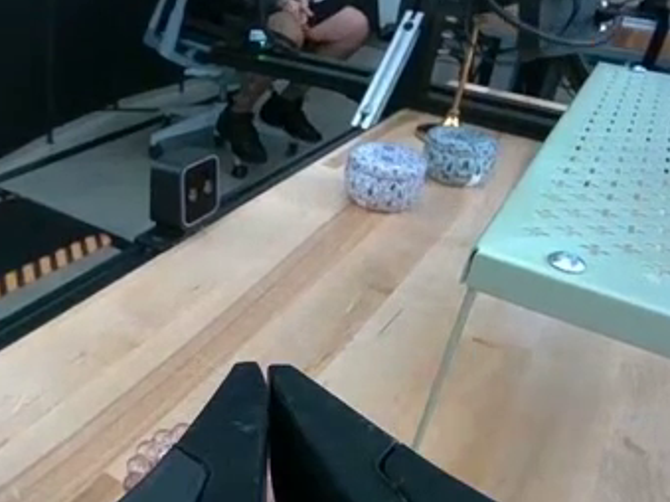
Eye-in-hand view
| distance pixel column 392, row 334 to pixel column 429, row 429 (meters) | 0.074 |
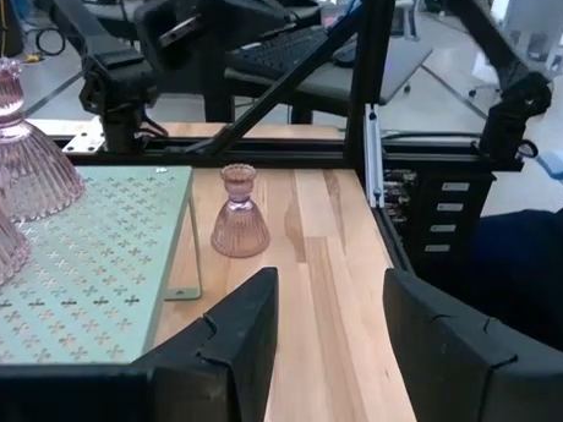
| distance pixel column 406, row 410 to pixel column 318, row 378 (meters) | 0.074 |
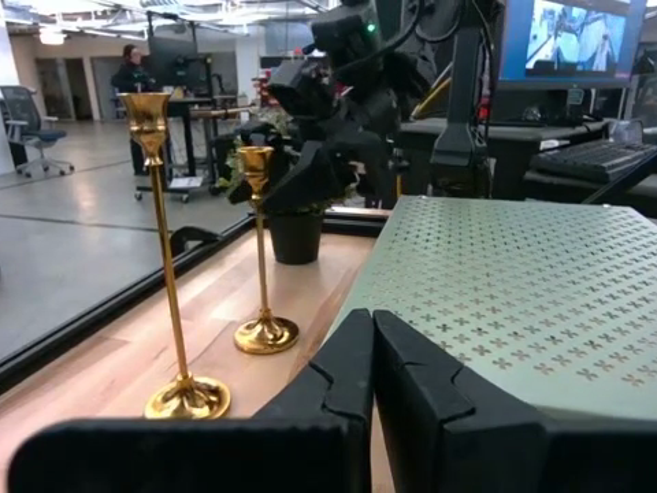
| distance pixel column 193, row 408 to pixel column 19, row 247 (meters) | 3.082 |
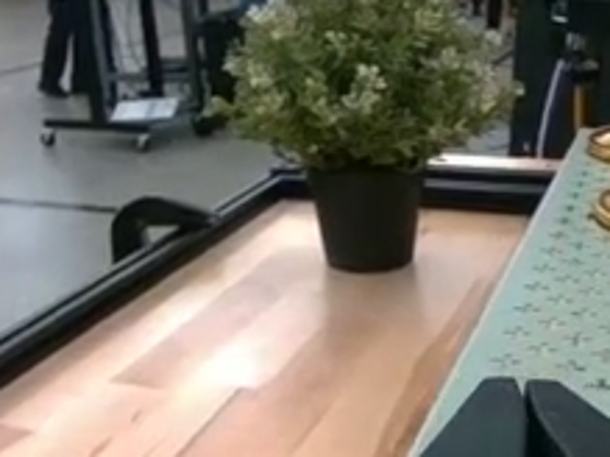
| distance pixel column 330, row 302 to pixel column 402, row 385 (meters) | 0.107 |
